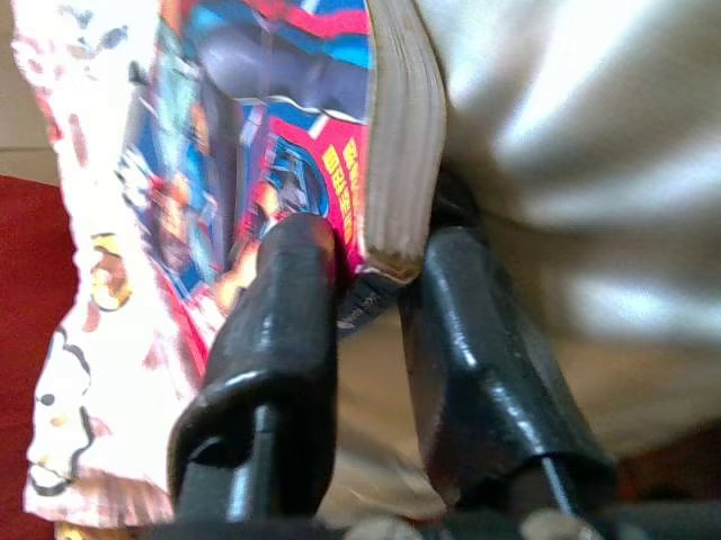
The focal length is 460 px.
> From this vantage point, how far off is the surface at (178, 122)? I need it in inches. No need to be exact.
approximately 7 inches
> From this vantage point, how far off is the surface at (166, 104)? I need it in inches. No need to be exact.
approximately 7 inches
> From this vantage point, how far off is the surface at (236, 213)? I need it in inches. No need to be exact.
approximately 6 inches
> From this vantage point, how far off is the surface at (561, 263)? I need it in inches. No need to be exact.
approximately 3 inches
